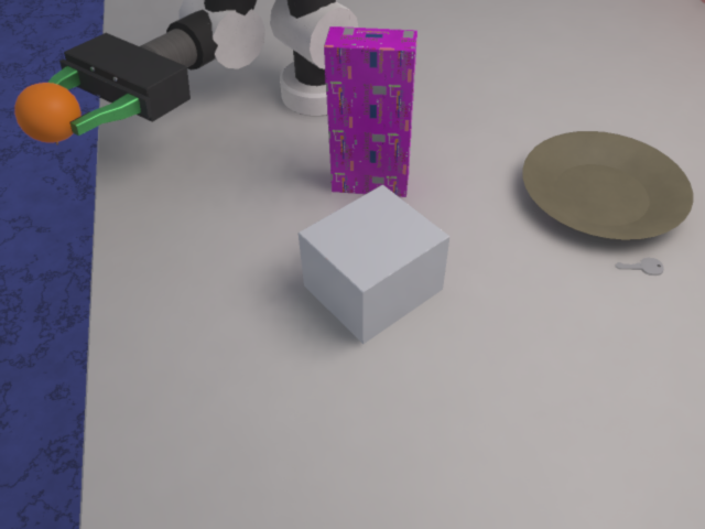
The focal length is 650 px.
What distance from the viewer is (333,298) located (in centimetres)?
61.7

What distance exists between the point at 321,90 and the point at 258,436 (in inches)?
18.56

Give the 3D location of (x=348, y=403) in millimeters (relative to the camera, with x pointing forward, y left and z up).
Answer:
(573, 3, -123)

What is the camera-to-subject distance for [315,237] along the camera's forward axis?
601mm

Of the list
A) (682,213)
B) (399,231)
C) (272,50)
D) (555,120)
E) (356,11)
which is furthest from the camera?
(356,11)

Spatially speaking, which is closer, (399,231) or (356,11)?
(399,231)

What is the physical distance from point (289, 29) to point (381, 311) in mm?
400

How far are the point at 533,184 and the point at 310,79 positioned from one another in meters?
0.32

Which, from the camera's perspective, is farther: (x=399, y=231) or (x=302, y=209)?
(x=302, y=209)

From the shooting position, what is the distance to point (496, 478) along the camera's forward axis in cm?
52.4

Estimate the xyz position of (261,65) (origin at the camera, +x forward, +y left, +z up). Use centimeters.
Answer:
(94.9, 13.3, 29.1)

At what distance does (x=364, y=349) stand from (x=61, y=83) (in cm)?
43.6

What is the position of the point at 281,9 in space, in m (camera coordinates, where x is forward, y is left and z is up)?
(0.801, 0.088, 0.315)

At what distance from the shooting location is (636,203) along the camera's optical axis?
732 millimetres

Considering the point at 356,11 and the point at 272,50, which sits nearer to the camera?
the point at 272,50

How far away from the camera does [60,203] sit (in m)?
1.73

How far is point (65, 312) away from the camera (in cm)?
148.5

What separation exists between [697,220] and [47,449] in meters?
1.19

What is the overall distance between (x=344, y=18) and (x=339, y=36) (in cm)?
17.1

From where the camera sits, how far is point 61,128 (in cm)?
64.4

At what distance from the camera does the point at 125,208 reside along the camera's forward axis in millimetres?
748

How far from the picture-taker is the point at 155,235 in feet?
2.35

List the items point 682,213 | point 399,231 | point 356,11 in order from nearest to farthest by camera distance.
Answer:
point 399,231 < point 682,213 < point 356,11
